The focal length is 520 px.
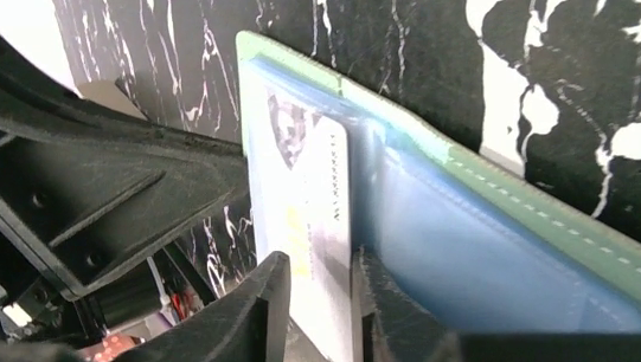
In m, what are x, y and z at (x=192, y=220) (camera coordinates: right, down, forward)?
(-0.049, 0.015, 0.200)

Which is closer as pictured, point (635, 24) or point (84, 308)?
point (635, 24)

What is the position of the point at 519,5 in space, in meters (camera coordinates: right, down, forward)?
(0.035, -0.031, 0.089)

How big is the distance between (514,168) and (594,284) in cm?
2.6

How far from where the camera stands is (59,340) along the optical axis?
362 millimetres

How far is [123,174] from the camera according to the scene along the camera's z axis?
194mm

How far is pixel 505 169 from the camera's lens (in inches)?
4.02

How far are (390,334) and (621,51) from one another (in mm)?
57

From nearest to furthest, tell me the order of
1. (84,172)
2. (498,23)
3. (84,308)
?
(498,23) < (84,172) < (84,308)

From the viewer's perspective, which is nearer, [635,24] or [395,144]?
[635,24]

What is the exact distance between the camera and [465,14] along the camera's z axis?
3.94 inches

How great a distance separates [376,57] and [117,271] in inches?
5.20

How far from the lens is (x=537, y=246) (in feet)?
0.309

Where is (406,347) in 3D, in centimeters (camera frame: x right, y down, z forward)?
(1.3, 2.5, 7.6)

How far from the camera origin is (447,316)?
0.119 meters

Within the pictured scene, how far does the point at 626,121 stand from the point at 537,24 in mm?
22

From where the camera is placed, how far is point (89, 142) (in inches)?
7.34

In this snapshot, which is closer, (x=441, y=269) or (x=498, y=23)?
(x=498, y=23)

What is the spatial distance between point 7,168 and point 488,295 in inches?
6.74

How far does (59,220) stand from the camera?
196 mm

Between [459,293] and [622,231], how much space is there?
4.0 cm

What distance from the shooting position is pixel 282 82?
15.4 centimetres

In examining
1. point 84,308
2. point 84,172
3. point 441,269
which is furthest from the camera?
point 84,308
